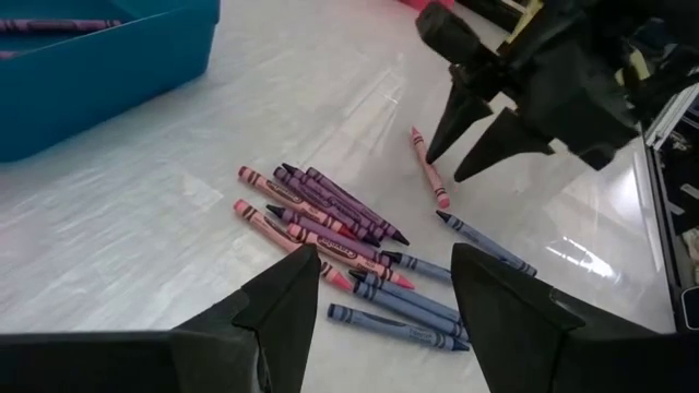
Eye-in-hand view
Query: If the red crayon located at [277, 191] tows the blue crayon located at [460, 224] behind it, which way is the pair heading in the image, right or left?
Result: Left
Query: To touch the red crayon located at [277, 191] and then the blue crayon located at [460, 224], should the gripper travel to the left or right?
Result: Right
